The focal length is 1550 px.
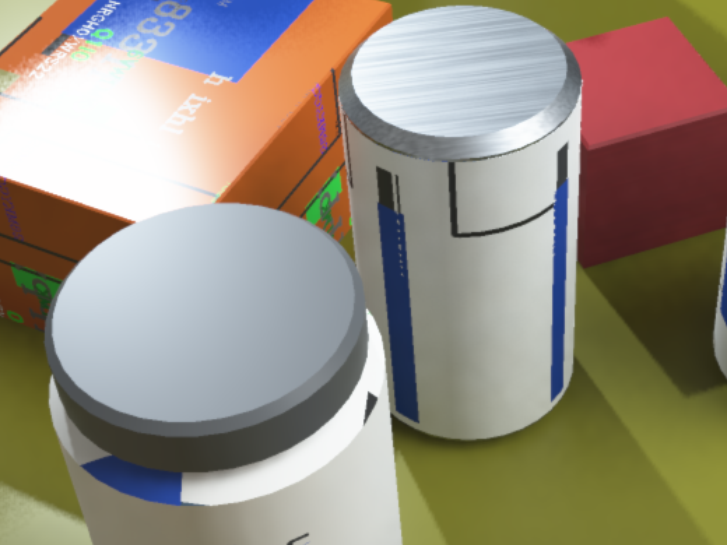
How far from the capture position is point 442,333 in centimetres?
44.4

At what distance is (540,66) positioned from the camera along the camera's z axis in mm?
416

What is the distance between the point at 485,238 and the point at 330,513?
0.118 metres

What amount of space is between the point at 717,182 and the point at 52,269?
223 millimetres

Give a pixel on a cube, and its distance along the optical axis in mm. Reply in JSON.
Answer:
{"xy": [650, 143], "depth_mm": 501}

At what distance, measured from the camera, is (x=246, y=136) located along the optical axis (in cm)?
48.3

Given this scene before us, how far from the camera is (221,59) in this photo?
1.682 ft

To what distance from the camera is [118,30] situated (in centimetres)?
52.9

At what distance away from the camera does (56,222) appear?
0.479 metres

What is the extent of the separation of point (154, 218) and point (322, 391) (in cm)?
6.2

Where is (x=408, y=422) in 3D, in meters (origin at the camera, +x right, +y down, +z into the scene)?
(0.014, 0.047, 0.481)

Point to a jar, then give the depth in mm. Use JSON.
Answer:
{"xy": [228, 418], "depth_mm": 296}

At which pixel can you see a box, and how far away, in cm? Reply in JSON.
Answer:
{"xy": [137, 119], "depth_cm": 49.3}

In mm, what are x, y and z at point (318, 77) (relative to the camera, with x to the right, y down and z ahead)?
(-15, -63, 502)

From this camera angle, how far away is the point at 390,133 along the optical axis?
403 mm

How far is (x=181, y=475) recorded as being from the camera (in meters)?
0.307

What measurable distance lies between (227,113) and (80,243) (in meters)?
0.062
